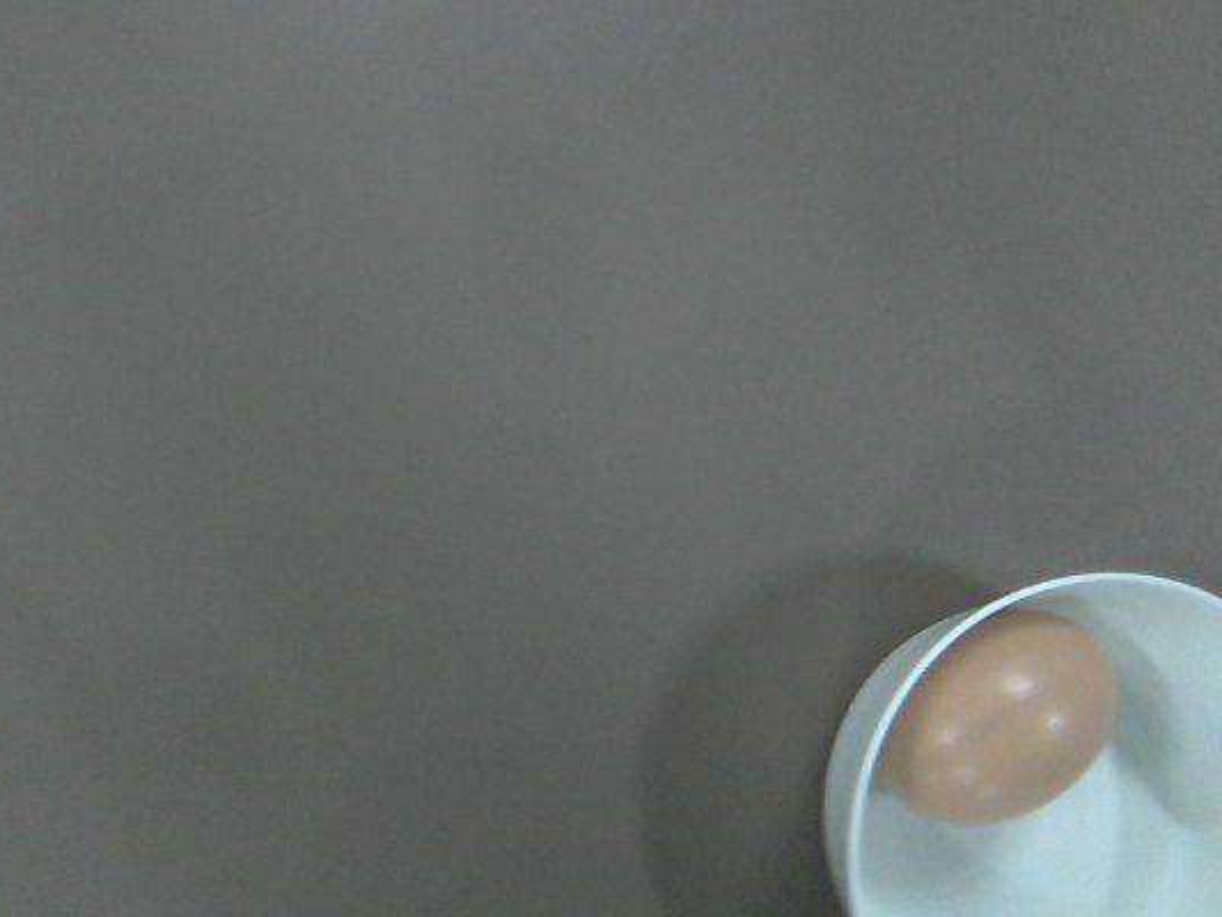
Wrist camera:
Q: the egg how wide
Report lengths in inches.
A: 2.3
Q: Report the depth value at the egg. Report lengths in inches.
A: 9.6
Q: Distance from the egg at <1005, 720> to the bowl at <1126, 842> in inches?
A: 2.5
